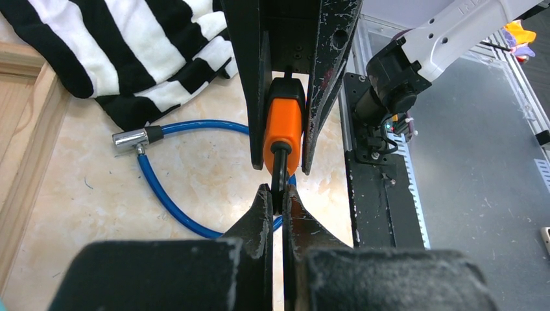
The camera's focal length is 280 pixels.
Range to the spot at (214, 21)?
around 18.1 inches
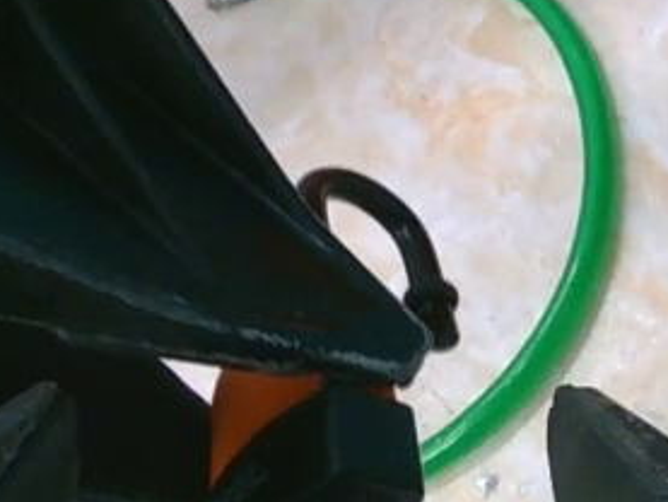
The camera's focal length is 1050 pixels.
Range to the spot at (309, 483)?
around 5.7 inches
